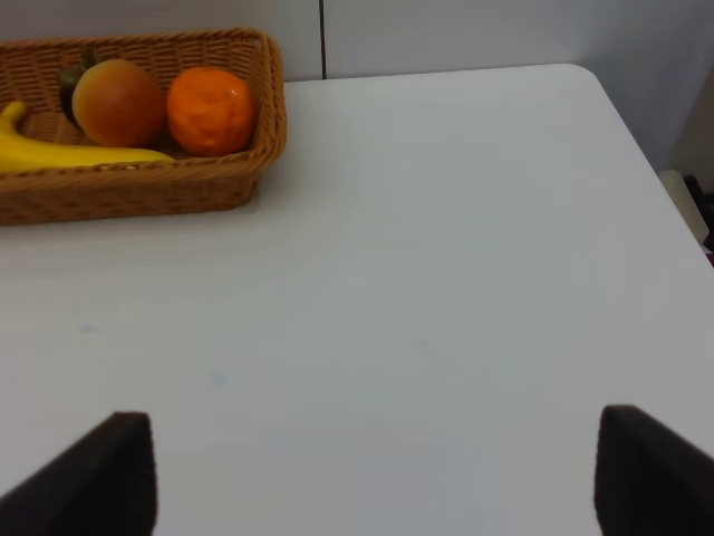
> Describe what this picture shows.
A brown woven basket holding a banana and other fruit sits at the upper left of a mostly empty white table, with dark blurry gripper tips in the bottom corners.
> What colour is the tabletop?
The tabletop is white.
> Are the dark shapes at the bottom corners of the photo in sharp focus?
No, the dark shapes at the bottom corners look blurry.
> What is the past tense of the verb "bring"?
Brought
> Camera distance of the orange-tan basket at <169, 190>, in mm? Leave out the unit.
477
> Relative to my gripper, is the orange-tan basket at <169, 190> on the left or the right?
left
